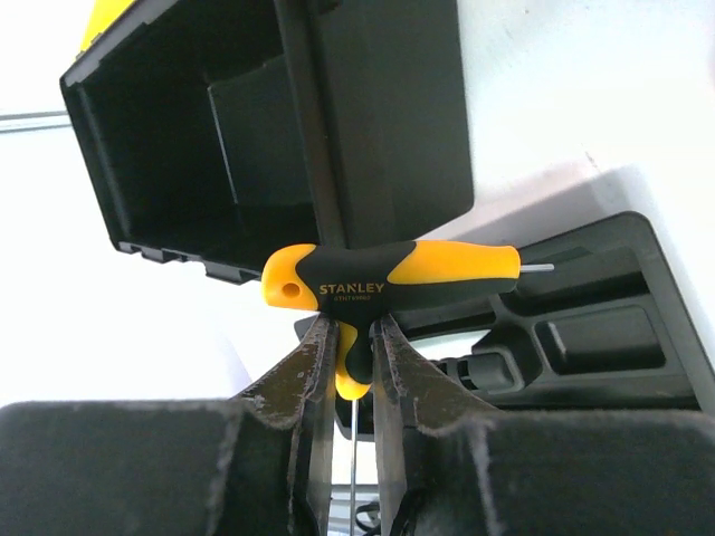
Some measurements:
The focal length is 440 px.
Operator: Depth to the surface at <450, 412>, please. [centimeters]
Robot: Depth: 6.9 centimeters.
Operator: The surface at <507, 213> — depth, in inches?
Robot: The surface at <507, 213> sits about 11.2 inches away.
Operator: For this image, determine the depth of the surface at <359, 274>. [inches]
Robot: 5.0 inches from the camera.
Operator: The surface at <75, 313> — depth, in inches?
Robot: That's 24.8 inches.
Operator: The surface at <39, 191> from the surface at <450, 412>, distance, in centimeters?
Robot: Around 79.3 centimeters, point to point.
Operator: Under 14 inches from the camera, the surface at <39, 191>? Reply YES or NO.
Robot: NO
